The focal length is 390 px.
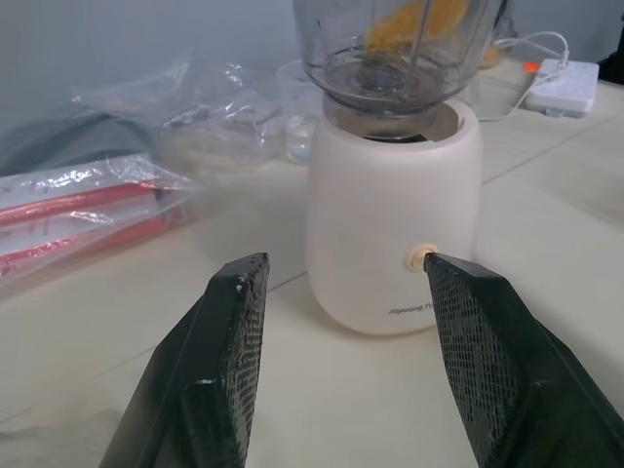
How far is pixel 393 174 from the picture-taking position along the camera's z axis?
231 millimetres

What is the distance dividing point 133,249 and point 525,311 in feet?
1.277

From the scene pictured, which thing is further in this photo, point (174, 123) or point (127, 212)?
point (174, 123)

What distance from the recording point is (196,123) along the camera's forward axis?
488 mm

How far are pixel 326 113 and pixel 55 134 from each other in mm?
386

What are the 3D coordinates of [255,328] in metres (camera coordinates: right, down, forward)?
(-0.011, 0.020, 0.080)

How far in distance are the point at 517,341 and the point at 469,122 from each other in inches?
8.48

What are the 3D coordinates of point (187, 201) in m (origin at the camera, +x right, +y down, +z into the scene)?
(-0.131, -0.035, 0.419)

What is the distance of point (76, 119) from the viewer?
49.5 cm

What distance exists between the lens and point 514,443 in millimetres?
61

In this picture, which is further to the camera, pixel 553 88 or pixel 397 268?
pixel 553 88

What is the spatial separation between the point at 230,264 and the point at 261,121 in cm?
44.9

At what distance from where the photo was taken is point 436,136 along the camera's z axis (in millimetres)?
260

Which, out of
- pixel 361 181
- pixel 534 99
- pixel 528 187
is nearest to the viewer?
pixel 361 181

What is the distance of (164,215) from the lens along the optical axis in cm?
40.3

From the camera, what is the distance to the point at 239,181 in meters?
0.474

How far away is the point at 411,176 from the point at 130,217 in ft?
0.934

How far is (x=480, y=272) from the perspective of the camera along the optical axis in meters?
0.082

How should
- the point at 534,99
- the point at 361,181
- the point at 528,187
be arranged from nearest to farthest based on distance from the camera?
1. the point at 361,181
2. the point at 528,187
3. the point at 534,99

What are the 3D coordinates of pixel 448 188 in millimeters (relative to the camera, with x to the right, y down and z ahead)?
(90, -28, 242)

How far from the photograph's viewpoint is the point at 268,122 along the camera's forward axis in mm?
510

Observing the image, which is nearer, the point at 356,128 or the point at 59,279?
the point at 356,128

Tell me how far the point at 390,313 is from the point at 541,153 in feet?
1.176
